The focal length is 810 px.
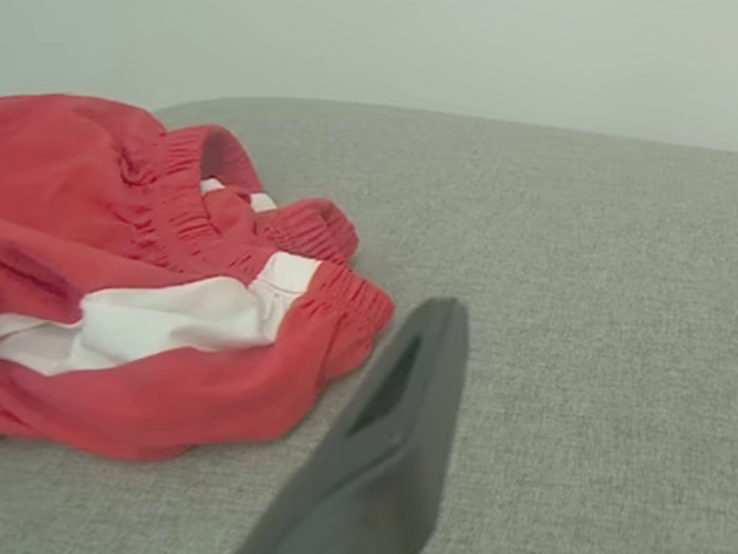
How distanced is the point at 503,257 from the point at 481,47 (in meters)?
0.365

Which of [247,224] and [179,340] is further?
[247,224]

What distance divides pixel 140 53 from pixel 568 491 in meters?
0.641

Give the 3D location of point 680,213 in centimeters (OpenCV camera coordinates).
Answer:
(14.1, -3.1, 35.0)

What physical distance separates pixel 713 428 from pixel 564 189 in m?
0.172

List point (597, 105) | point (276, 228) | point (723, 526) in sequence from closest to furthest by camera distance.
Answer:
1. point (723, 526)
2. point (276, 228)
3. point (597, 105)

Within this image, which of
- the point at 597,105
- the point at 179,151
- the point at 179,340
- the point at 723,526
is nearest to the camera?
the point at 723,526

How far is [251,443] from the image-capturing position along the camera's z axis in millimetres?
257

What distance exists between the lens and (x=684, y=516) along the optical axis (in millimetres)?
210

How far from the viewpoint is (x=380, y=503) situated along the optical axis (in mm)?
80

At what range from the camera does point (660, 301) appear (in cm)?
28.9

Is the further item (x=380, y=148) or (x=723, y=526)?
(x=380, y=148)

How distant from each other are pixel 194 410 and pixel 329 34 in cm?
50.5

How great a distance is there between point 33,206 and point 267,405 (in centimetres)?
15.7

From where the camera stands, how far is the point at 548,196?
1.221ft

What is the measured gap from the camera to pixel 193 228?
1.092 feet

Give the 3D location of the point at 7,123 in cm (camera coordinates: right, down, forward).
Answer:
(-14.5, -6.4, 38.6)

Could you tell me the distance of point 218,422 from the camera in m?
0.243

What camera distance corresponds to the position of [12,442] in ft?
0.897

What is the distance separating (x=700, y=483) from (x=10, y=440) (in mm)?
206

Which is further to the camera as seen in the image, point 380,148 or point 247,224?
point 380,148

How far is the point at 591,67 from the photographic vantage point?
0.619m

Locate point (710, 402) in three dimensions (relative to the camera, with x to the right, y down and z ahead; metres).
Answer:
(0.109, 0.041, 0.242)
